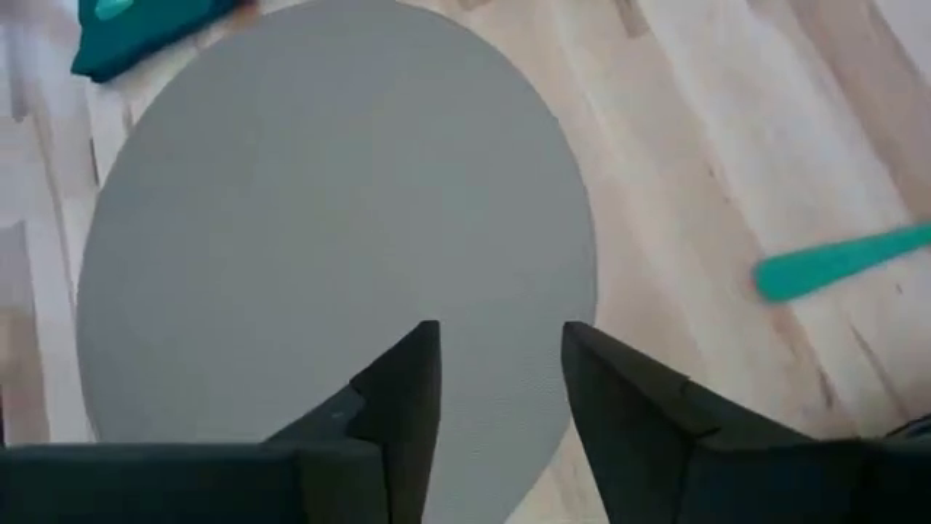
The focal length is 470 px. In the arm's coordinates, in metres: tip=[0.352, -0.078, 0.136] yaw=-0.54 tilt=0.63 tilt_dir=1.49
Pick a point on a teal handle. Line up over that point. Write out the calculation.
Teal handle: pixel (841, 261)
Where the gripper would land: (568, 351)
Gap right in the image ≈ 0.122 m
Gap up in the image ≈ 0.039 m
Image right, in the arm's axes = (cos(yaw), sin(yaw)) = (cos(-0.54), sin(-0.54)) = (0.858, -0.514)
Image up, in the arm's axes = (-sin(yaw), cos(yaw)) = (0.514, 0.858)
Move = gap right × image right + gap up × image up = 0.122 × (0.858, -0.514) + 0.039 × (0.514, 0.858) = (0.125, -0.029) m
New position = tip + move = (0.352, -0.078) + (0.125, -0.029) = (0.477, -0.107) m
Distance to move = √(0.125² + (-0.029)²) = 0.128 m
Lined up already (within 0.02 m)? 0.128 ≥ 0.02, so no
